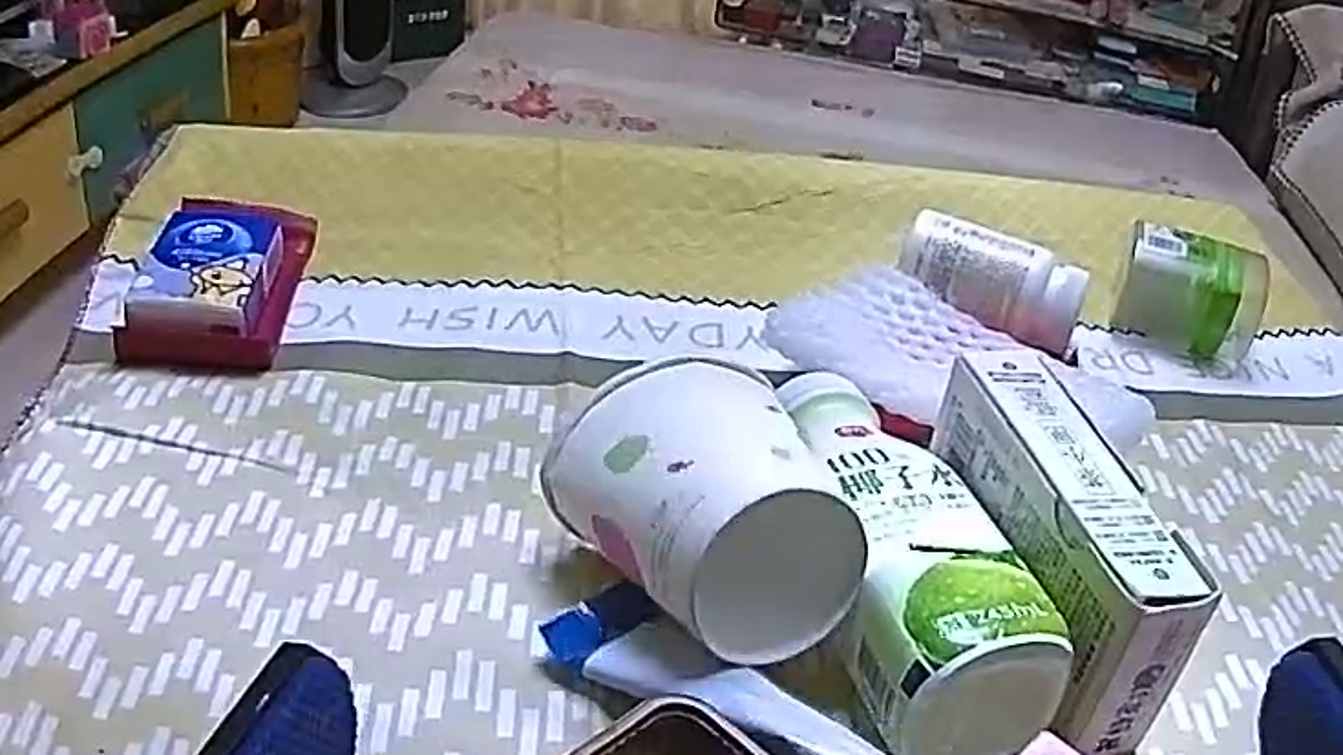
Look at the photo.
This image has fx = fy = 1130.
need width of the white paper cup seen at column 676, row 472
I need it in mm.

About 63mm.

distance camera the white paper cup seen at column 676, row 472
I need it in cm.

I'd estimate 30.5cm.

